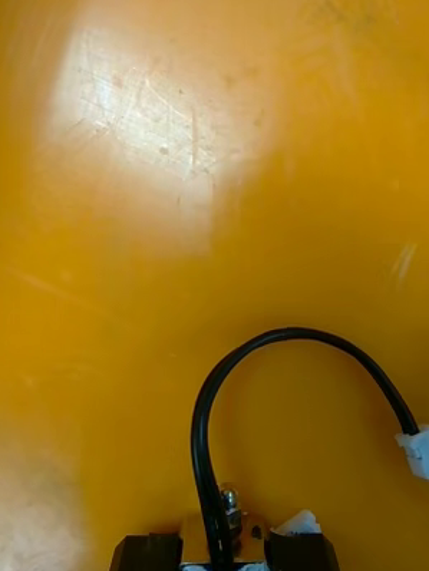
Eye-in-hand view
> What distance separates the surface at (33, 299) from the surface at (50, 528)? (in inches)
1.7
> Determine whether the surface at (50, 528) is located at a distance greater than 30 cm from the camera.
no
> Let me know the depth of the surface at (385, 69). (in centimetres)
9.4
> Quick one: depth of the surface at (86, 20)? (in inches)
3.8
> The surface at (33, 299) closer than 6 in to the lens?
yes
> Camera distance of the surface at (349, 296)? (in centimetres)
9.8
